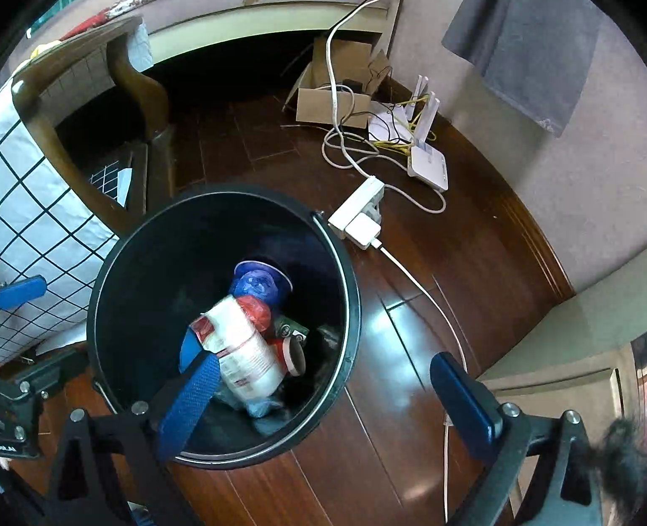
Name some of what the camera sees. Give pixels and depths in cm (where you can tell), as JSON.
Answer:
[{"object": "white milk carton", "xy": [240, 346], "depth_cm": 23.9}, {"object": "blue cup", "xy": [261, 281], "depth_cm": 30.9}, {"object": "power strip", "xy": [357, 211], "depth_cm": 45.3}, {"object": "round black trash bin", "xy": [351, 283], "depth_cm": 18.7}, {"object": "white checked cloth", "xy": [21, 207]}, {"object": "white router", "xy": [424, 166], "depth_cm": 55.8}]

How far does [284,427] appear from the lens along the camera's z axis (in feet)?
0.464

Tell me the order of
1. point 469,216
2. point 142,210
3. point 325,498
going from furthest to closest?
point 469,216, point 142,210, point 325,498

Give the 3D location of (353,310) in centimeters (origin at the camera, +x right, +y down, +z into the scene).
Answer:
(2.1, 3.4, 17.8)

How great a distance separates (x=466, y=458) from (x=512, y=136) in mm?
709

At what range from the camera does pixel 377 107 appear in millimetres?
646

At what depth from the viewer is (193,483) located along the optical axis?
269 mm

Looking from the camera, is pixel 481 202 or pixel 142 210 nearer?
pixel 142 210

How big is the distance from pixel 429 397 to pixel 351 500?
0.222m

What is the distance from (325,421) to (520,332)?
17.70 inches

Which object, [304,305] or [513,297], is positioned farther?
[513,297]

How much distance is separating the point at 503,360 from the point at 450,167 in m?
0.513

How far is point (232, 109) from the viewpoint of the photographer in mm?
694

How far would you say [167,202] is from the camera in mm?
216

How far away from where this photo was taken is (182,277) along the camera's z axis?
0.292m

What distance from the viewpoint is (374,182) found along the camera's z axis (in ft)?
1.530

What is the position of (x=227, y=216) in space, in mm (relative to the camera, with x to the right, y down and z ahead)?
(-99, -49, 252)

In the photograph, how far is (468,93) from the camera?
50.9 cm
